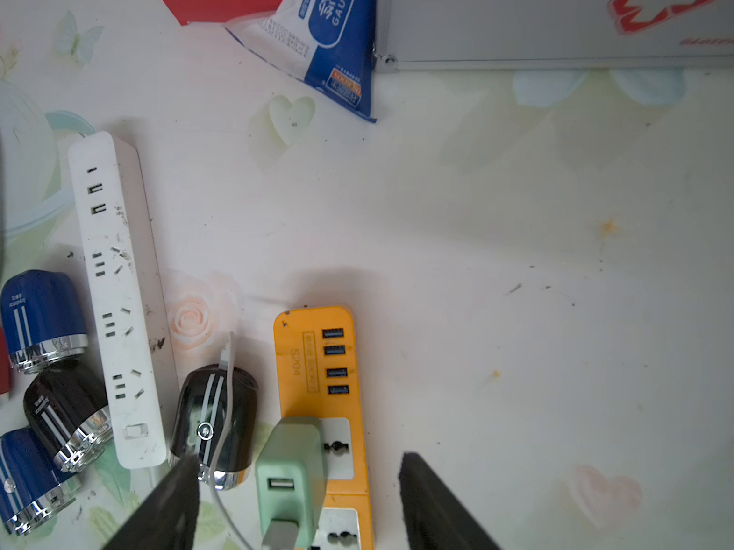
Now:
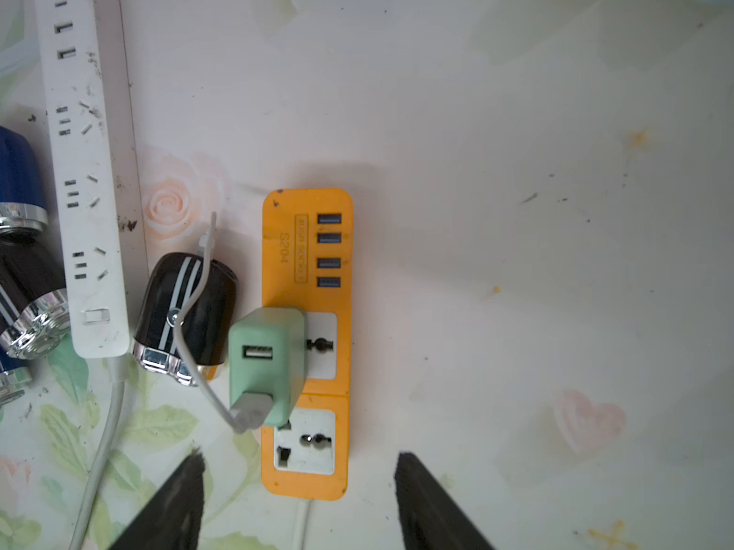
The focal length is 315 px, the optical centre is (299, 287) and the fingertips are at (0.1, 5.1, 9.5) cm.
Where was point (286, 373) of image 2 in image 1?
[306, 499]
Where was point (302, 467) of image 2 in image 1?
out of view
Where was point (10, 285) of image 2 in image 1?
[60, 408]
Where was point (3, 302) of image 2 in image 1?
[57, 425]
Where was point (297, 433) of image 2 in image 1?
[324, 532]
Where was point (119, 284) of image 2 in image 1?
[154, 400]
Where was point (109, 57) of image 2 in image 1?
[133, 207]
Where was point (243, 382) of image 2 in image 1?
[270, 510]
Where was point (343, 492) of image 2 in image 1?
out of view
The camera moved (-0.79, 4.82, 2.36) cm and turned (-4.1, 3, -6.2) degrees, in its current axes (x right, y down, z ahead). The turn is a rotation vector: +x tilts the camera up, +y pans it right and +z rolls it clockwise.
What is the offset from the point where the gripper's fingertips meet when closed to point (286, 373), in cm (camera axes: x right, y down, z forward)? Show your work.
Same point in image 1: (306, 499)
Lens distortion: small, but non-square pixels can throw off triangulation
Depth ≈ 12.7 cm
Right of the camera ≈ -0.5 cm
Down from the camera ≈ 3.2 cm
From the fingertips = (right, down, depth) - fingertips = (-0.5, 3.2, 12.7) - (0.1, 5.1, 9.5) = (-0.6, -1.9, 3.2) cm
Between the fingers? no
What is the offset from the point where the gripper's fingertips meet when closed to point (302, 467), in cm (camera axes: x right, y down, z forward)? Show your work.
Same point in image 1: out of view, so can't triangulate
Depth ≈ 17.6 cm
Right of the camera ≈ 0.1 cm
Down from the camera ≈ 9.4 cm
From the fingertips = (right, down, depth) - fingertips = (0.1, 9.4, 17.6) - (0.1, 5.1, 9.5) = (0.0, 4.3, 8.1) cm
Between the fingers? no
